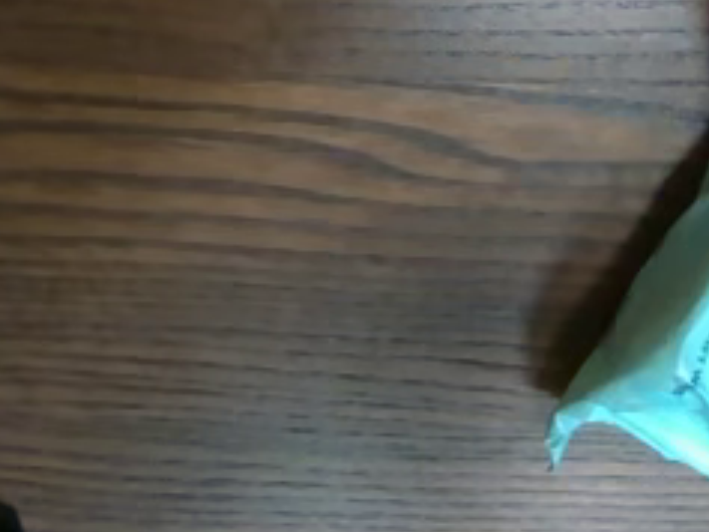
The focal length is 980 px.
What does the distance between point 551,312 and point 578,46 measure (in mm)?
55

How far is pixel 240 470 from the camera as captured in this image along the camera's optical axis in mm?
216

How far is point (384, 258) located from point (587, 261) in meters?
0.041

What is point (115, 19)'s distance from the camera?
18.5 centimetres

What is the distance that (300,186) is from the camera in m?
0.193

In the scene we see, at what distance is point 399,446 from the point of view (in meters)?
0.212

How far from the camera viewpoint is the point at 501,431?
20.9cm

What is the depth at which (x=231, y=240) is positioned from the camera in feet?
0.651

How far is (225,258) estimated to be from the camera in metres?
0.200

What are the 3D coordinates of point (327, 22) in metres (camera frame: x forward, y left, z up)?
(0.182, 0.005, 0.045)

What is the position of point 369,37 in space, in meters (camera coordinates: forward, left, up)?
(0.183, -0.003, 0.043)

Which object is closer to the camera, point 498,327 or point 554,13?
point 554,13

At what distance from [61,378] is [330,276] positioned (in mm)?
59

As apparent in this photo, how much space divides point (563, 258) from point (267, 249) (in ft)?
0.194

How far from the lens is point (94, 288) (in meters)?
0.204

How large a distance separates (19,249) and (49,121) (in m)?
0.027

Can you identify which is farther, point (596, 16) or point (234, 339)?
point (234, 339)

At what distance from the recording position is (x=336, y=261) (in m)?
0.198

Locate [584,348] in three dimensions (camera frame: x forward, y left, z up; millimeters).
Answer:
(202, -49, -17)

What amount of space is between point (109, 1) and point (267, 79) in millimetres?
31

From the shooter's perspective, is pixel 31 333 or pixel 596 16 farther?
pixel 31 333
